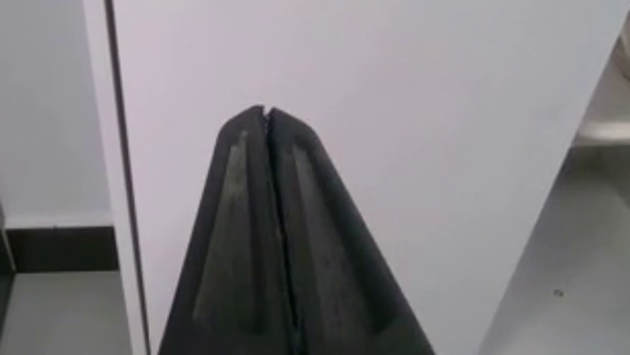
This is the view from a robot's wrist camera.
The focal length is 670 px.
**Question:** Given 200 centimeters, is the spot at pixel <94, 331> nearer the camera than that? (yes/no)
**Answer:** yes

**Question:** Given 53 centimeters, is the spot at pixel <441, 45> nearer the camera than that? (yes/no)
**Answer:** yes

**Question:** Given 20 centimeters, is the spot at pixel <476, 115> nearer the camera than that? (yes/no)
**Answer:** no

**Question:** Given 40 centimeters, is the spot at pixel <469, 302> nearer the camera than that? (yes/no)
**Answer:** no

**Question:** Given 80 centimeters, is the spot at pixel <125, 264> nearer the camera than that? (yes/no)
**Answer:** yes

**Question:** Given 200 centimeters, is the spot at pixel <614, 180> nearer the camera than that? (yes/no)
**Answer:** yes

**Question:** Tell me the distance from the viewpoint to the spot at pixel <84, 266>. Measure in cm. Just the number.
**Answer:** 77.9

